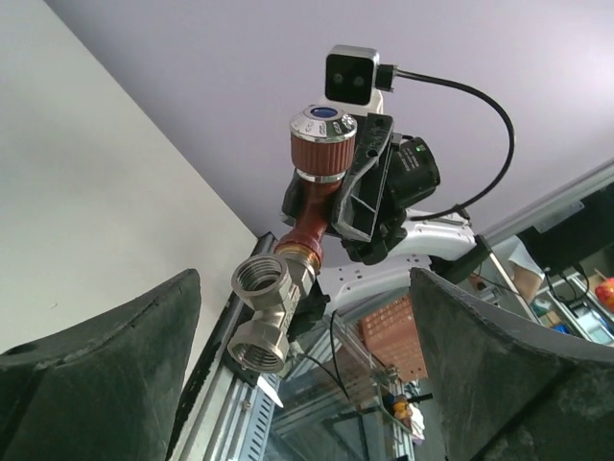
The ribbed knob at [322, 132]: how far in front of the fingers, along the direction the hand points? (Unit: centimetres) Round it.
9 centimeters
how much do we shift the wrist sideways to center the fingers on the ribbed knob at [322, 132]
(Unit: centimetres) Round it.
right: 1 centimeter
